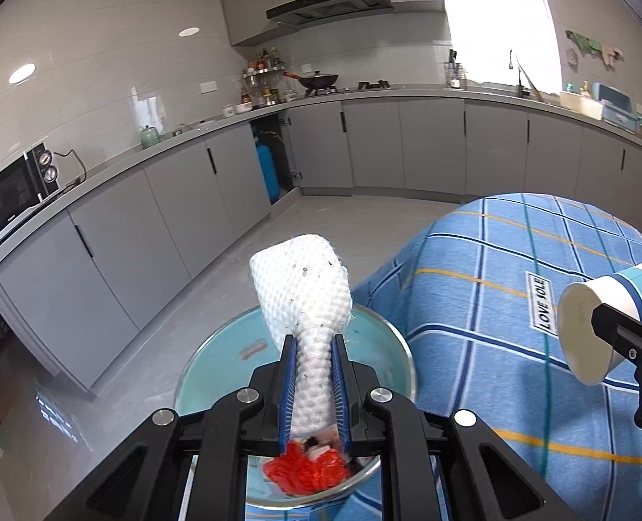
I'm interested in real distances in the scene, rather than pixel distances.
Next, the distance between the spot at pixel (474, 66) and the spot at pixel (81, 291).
109.0 in

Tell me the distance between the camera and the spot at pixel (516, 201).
15.1 in

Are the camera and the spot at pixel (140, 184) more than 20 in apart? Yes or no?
yes

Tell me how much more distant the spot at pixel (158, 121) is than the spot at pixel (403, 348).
48.5 in

